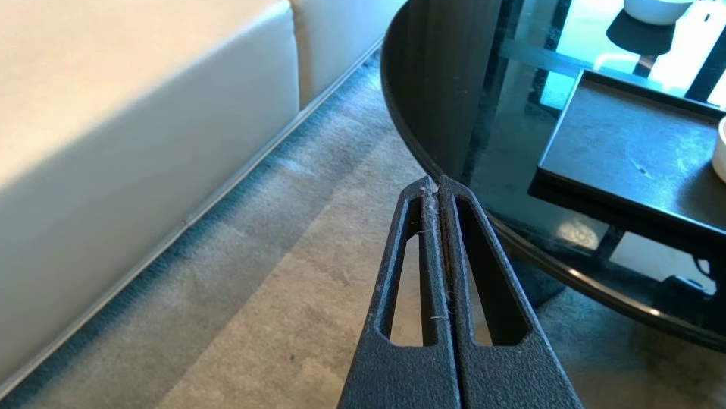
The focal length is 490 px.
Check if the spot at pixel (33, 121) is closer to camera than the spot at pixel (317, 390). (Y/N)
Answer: Y
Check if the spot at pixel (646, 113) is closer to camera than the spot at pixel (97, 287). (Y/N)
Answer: Y
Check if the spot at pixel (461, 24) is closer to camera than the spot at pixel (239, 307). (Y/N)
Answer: Y
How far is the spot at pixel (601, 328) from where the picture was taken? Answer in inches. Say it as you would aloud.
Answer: Thirty-six inches
